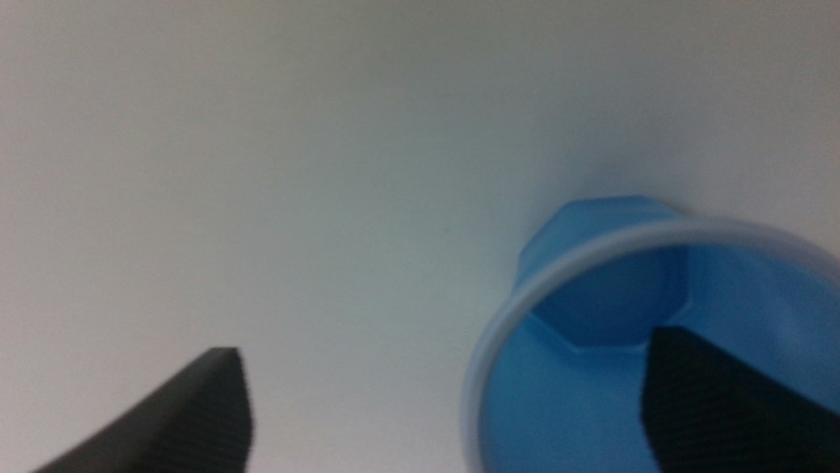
the cup near 617,309 distance along gripper axis (centimeters)	4.8
left/right shift for the cup near 617,309 (centimeters; use signs: + is left)	-5.1
